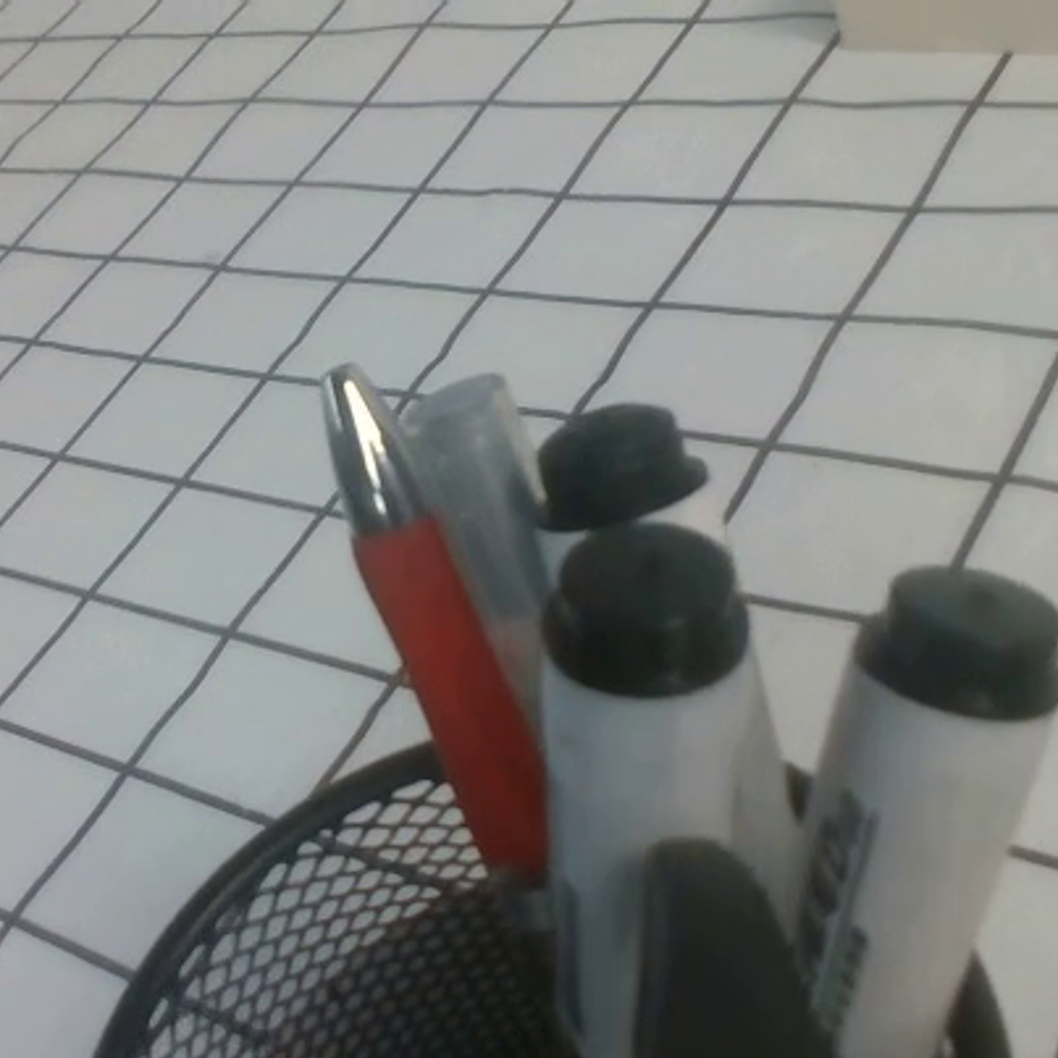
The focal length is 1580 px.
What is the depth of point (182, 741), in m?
0.346
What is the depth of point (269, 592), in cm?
36.8
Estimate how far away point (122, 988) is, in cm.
30.7
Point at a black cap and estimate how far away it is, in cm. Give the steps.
Position in the image: (615, 465)
Edge pixels: (541, 479), (682, 451)
Size in pixels = √((682 - 541)² + (479 - 451)²) = 144 px
Physical size ≈ 1.3 cm
Depth = focal length · physical size / size in pixels = 1580 · 1.3 / 144 = 14.3 cm
